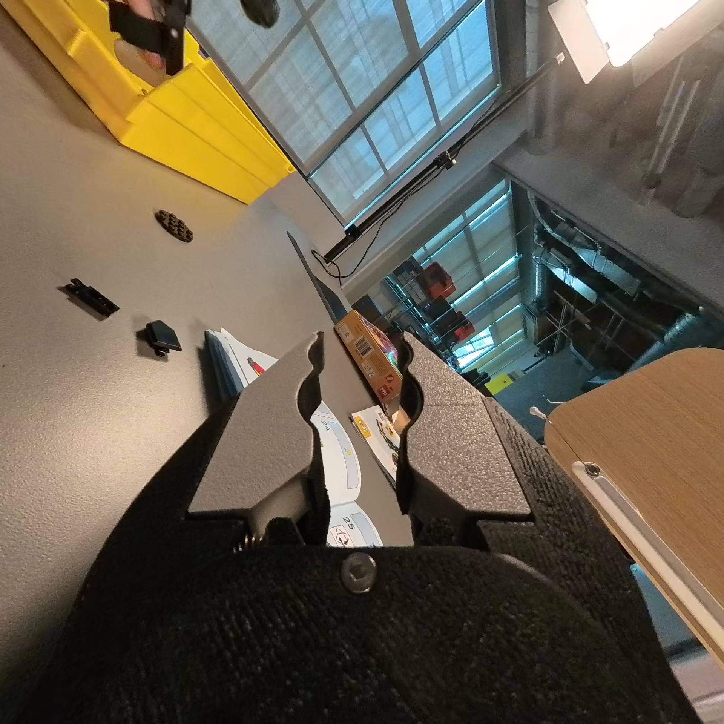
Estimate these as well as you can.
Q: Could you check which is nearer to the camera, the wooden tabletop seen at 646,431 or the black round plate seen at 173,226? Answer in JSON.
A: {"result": "black round plate"}
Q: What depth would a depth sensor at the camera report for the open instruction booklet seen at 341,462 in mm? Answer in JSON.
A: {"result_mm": 220}
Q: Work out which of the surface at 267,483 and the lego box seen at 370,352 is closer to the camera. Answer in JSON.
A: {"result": "surface at 267,483"}
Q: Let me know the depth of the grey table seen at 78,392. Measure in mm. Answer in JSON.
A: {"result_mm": 125}
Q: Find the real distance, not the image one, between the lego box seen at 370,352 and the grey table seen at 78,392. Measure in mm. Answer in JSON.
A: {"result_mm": 358}
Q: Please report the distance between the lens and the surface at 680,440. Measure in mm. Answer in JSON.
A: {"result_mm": 304}
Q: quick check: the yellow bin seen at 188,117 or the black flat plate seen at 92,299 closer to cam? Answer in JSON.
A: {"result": "black flat plate"}
